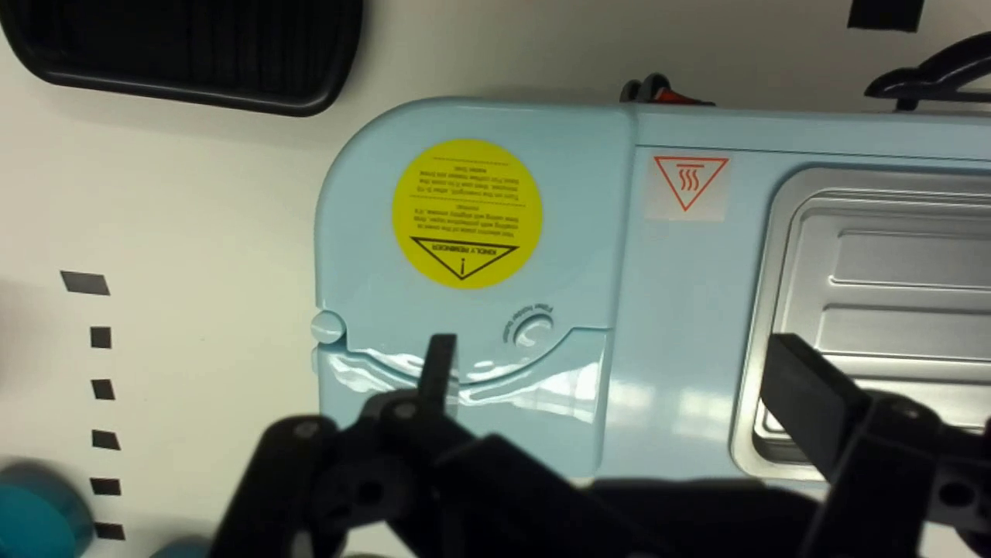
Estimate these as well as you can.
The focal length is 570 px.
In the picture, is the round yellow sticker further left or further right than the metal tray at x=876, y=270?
left
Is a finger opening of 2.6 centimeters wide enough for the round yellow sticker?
no
